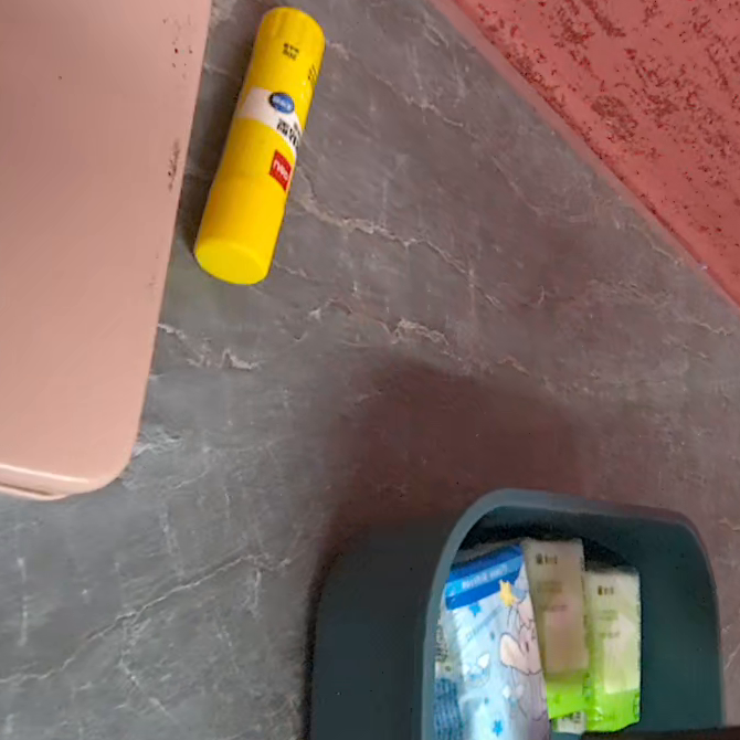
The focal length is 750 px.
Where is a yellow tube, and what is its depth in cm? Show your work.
Pixel: (241, 221)
Endpoints: (226, 281), (296, 10)
Size in pixels = sqrt((296 - 226)^2 + (281 - 10)^2) = 280 px
Actual size ≈ 9.9 cm
Distance from the camera = focal length * actual size / size in pixels = 750 * 9.9 / 280 = 26.5 cm
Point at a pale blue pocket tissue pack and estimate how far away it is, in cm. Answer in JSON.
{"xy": [492, 727], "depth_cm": 24.3}
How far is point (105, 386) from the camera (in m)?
0.20
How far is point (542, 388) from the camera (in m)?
0.41
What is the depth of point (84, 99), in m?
0.20
